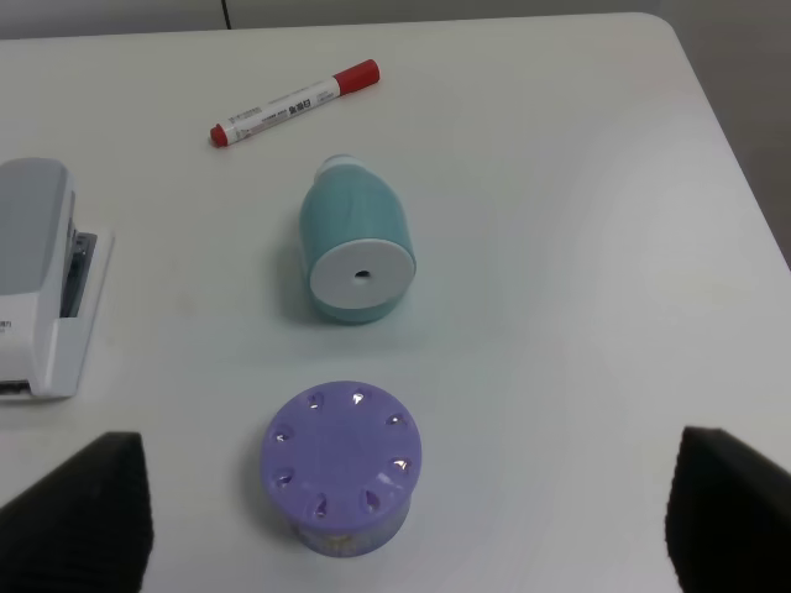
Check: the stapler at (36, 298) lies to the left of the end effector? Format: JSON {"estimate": true}
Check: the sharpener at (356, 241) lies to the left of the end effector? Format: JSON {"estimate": true}
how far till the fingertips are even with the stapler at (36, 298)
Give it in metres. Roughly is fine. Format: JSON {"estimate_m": 0.27}
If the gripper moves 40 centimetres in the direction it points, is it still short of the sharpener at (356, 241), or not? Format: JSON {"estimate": false}
